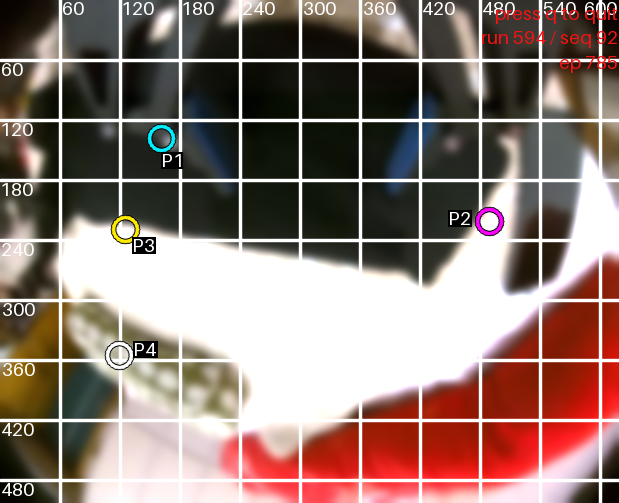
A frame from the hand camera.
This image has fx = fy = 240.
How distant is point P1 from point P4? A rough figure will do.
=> 41 centimetres
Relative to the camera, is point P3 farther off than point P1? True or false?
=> True
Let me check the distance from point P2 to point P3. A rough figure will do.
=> 35 centimetres
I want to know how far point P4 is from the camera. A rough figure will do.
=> 28 centimetres
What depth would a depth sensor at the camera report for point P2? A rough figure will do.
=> 14 centimetres
